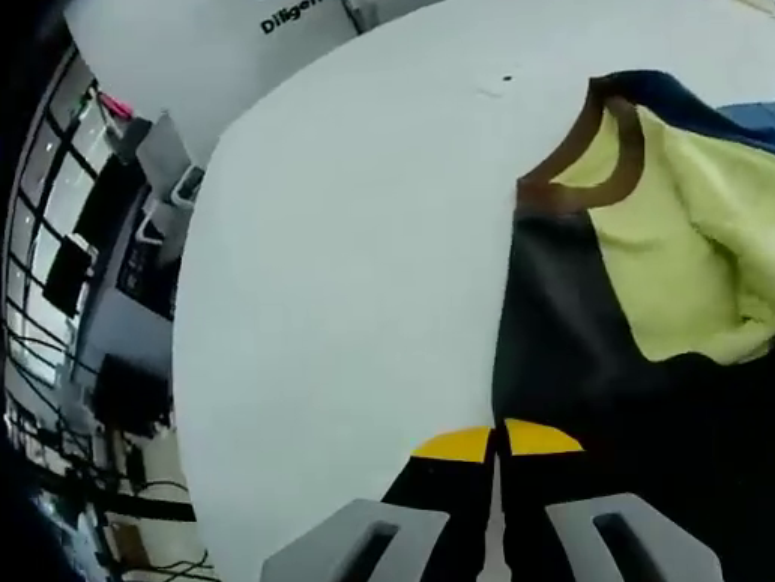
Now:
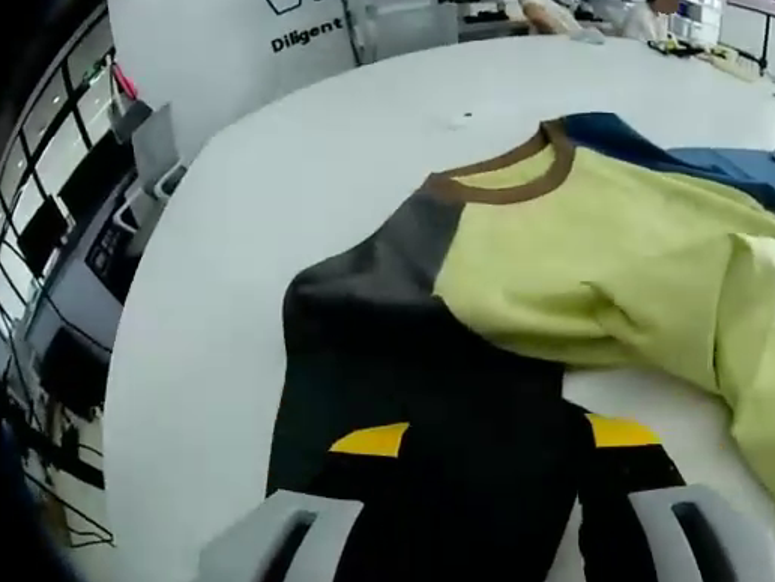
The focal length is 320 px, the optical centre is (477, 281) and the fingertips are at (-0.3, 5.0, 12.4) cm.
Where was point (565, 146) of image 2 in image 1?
[625, 111]
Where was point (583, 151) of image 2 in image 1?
[647, 118]
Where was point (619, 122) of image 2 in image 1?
[669, 81]
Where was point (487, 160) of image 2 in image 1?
[560, 145]
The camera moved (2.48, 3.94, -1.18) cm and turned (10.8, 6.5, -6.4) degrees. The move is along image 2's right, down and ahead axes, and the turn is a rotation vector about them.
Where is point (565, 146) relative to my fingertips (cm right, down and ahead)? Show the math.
In image 1: (625, 111)
Lens distortion: too large to triangulate
Depth by eye: about 24.9 cm
Right of the camera: about 7.5 cm
Down from the camera: about -11.5 cm
Offset = (right, down, depth) - fingertips = (7.5, -11.5, 24.9) - (-0.3, 5.0, 12.4) = (7.8, -16.5, 12.5) cm
Between the fingers? no
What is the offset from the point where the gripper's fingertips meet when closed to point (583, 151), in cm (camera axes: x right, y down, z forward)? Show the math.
In image 1: (647, 118)
Lens distortion: too large to triangulate
Depth by eye: about 24.2 cm
Right of the camera: about 8.9 cm
Down from the camera: about -10.9 cm
Offset = (right, down, depth) - fingertips = (8.9, -10.9, 24.2) - (-0.3, 5.0, 12.4) = (9.2, -15.9, 11.8) cm
Between the fingers? no
